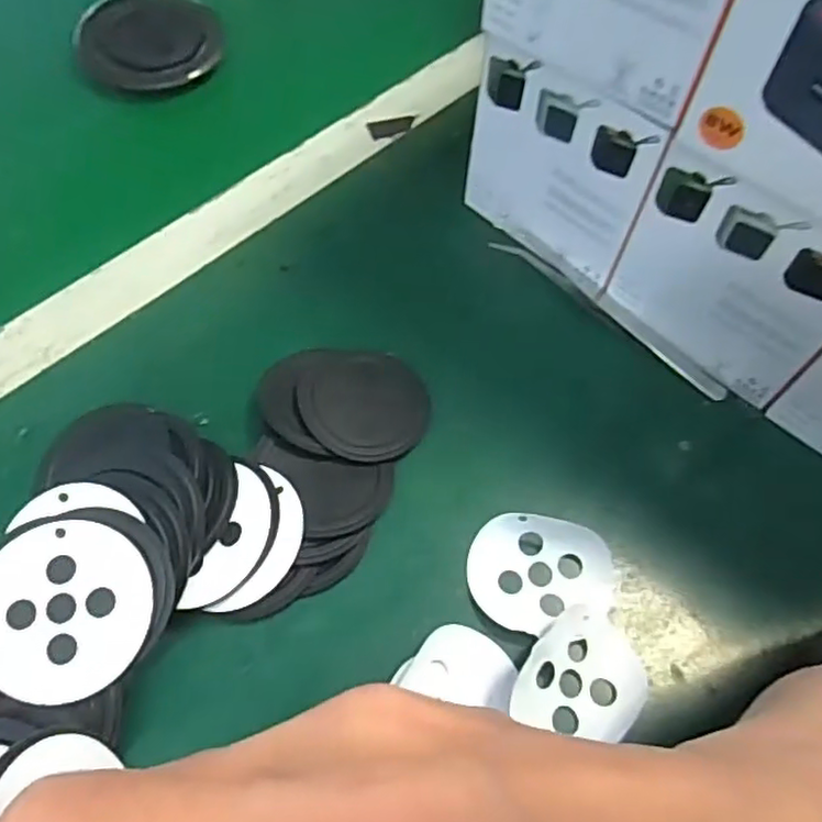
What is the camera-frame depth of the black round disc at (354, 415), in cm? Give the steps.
Edges: (297, 408), (431, 408)
Physical span parallel to the image plane ~ 6.2 cm
Span in pixels = 431 - 297 = 134 px
Focal length ~ 710 px
Distance = focal length * physical span / span in pixels = 710 * 6.2 / 134 = 32.9 cm
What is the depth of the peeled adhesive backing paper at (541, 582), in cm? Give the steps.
Edges: (465, 574), (617, 574)
Physical span parallel to the image plane ~ 6.4 cm
Span in pixels = 617 - 465 = 152 px
Distance = focal length * physical span / span in pixels = 710 * 6.4 / 152 = 29.9 cm
